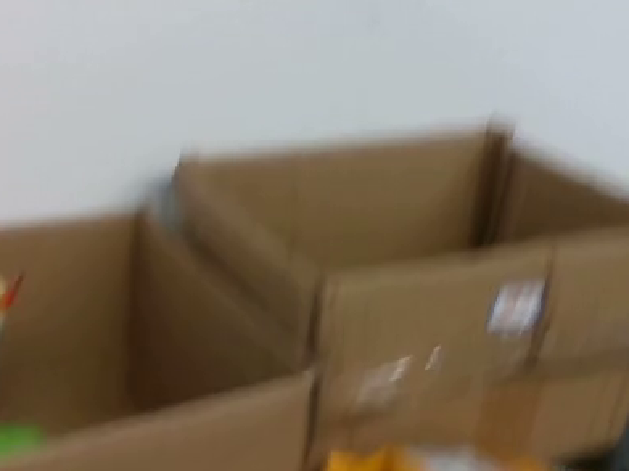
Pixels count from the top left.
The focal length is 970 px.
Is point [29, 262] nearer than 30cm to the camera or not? No
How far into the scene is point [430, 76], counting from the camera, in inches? 27.0in
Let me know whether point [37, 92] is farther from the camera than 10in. Yes
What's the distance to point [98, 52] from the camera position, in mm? 558mm
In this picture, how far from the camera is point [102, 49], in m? 0.559m
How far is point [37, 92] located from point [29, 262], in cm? 9.6cm
